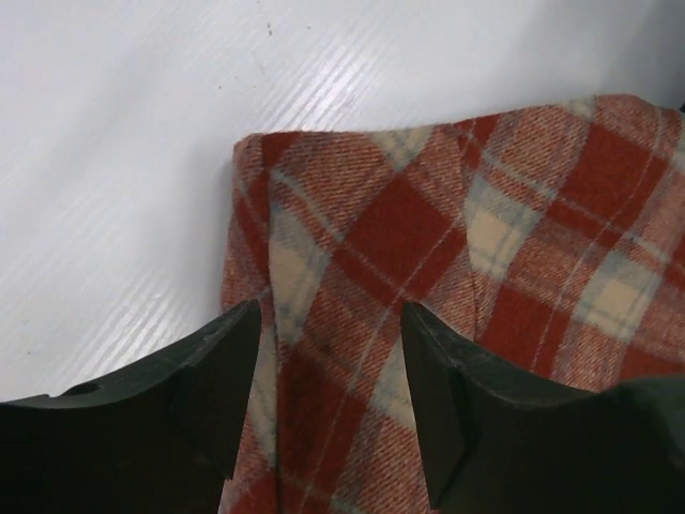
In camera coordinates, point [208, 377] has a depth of 95 mm.
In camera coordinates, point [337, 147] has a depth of 179 mm.
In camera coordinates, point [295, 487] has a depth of 167 mm.
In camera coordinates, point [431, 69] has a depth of 211 mm.
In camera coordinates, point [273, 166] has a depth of 169 mm.
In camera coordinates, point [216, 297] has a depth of 191 mm.
